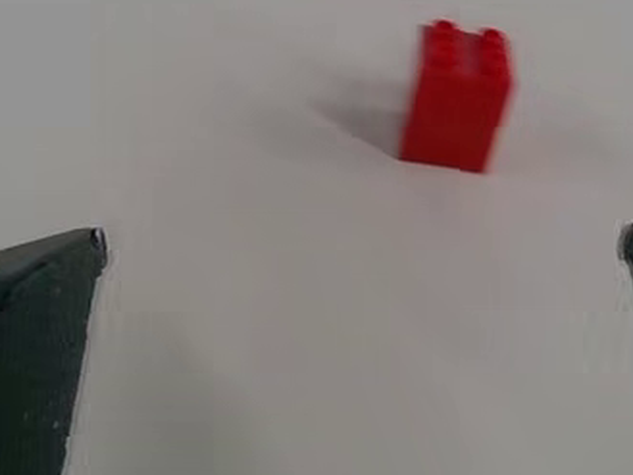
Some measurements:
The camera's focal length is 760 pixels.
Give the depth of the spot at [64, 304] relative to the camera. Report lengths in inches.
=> 3.5
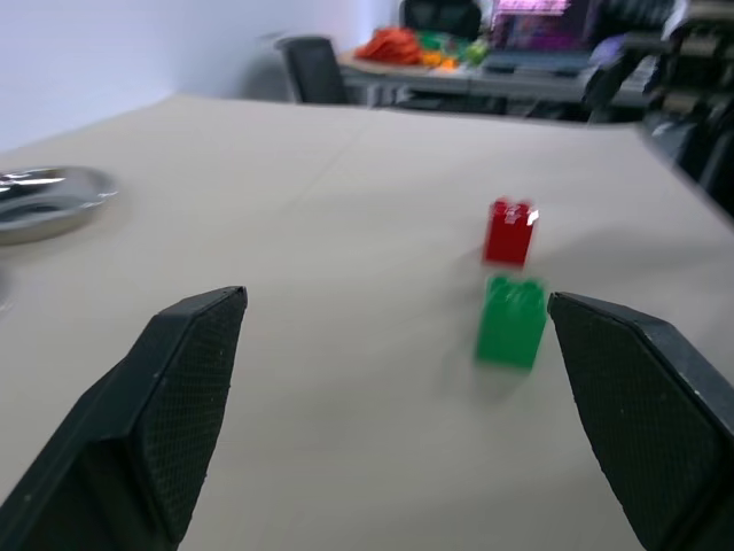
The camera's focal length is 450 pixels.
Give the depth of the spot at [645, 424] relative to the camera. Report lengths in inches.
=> 2.7
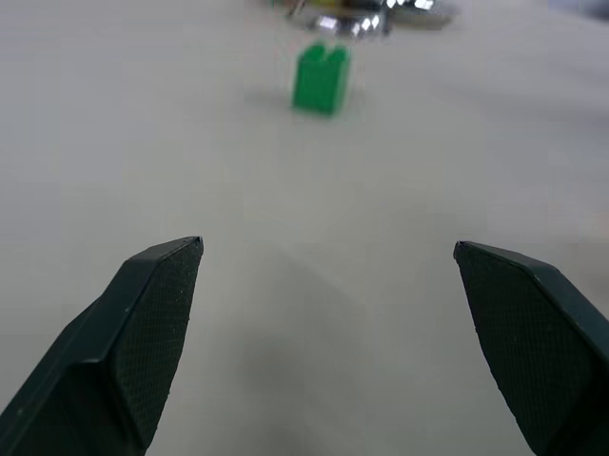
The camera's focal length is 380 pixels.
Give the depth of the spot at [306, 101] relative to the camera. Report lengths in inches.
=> 11.1
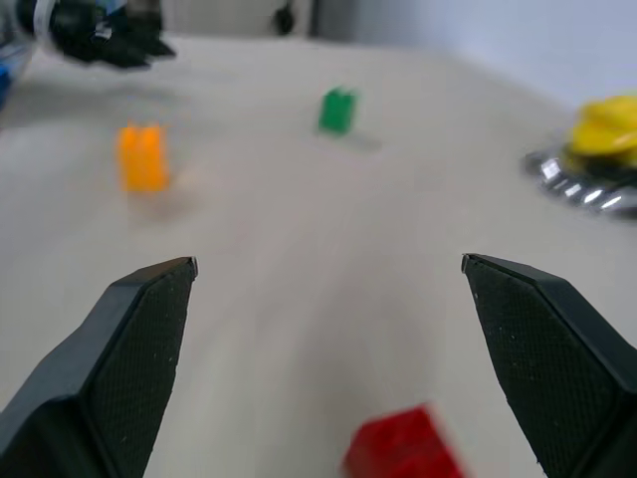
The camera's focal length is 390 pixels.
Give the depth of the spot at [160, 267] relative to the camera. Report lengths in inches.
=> 3.4
